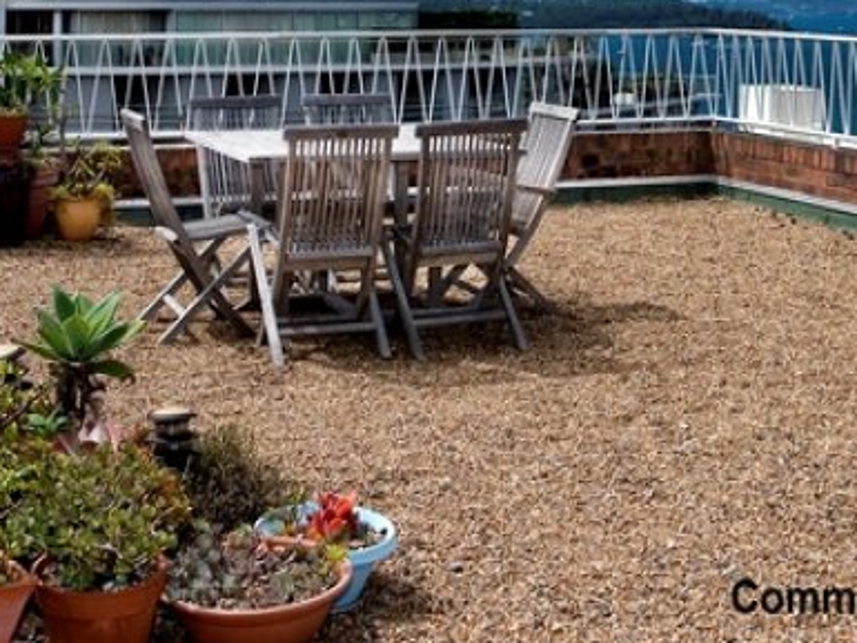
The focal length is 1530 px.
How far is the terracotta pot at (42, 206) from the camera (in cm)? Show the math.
Edges: (45, 162), (38, 239)
True size ≈ 39.1 cm
Apparent size = √((45 − 38)² + (239 − 162)²) = 77 px
Distance = focal length × true size / apparent size = 1530 × 39.1 / 77 = 776.9 cm
